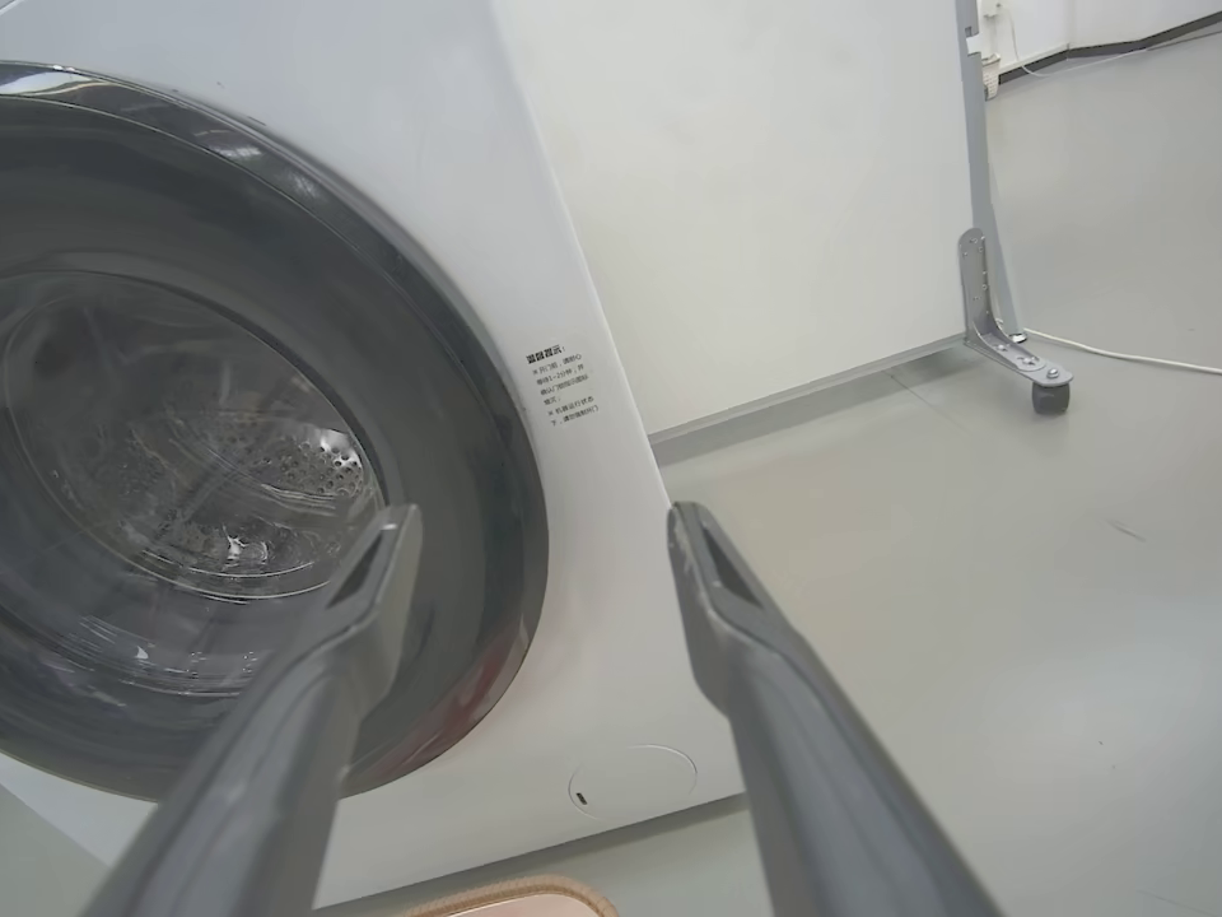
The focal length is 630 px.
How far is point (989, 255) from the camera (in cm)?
91.8
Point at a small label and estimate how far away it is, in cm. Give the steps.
Position in the image: (561, 380)
Edges: (551, 345), (574, 422)
Span in the image = √((574 − 551)² + (422 − 345)²) = 80 px
Real span ≈ 4.6 cm
Distance from the camera = focal length × real span / span in the image = 630 × 4.6 / 80 = 36.2 cm
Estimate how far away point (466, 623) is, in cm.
39.7
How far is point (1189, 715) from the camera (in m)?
0.490
